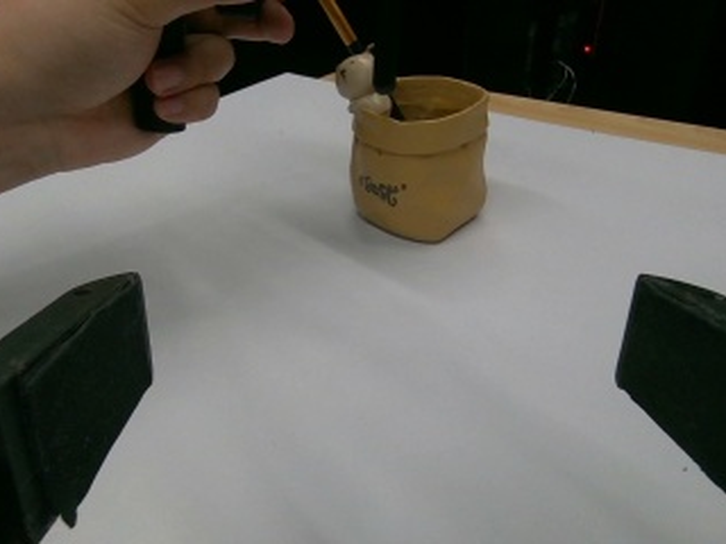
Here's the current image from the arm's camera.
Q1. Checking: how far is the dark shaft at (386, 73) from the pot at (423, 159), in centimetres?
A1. about 5.0 cm

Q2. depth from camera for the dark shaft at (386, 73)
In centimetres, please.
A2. about 26.3 cm

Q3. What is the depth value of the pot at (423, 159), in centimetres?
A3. about 26.7 cm

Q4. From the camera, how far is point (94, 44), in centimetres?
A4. about 18.6 cm

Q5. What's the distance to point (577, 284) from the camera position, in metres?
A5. about 0.257 m

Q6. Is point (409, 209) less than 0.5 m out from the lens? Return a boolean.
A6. true

